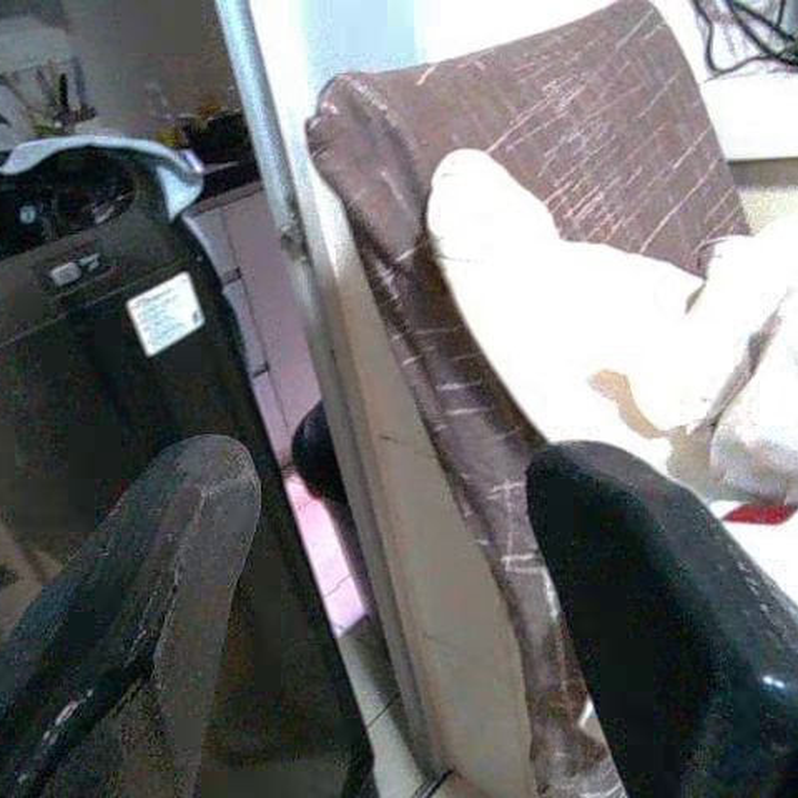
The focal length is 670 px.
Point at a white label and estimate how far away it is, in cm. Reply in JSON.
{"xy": [165, 315], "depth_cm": 52.6}
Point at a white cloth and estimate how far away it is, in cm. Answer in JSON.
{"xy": [177, 170], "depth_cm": 53.4}
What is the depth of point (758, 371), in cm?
29.2
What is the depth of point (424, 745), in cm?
87.3
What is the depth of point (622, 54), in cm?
44.5
